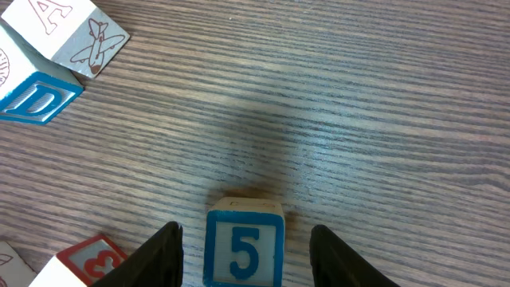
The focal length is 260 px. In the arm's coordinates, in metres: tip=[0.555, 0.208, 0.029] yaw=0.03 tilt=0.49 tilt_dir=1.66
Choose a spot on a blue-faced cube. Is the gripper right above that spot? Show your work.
Blue-faced cube: pixel (245, 234)
Going straight down, the gripper lands at: (252, 237)
Error right in the picture ≈ -0.003 m
Error up in the picture ≈ 0.001 m
Picture right, in the arm's axes = (cos(yaw), sin(yaw)) = (cos(0.03), sin(0.03)) = (1.000, 0.030)
Picture up, in the arm's axes = (-sin(yaw), cos(yaw)) = (-0.030, 1.000)
Move = error right · picture right + error up · picture up = -0.003 · (1.000, 0.030) + 0.001 · (-0.030, 1.000) = (-0.003, 0.001) m
New position = tip + move = (0.555, 0.208) + (-0.003, 0.001) = (0.552, 0.209) m
Length of the move = √((-0.003)² + 0.001²) = 0.003 m
Lined up (within 0.02 m)? 0.003 < 0.02, so yes
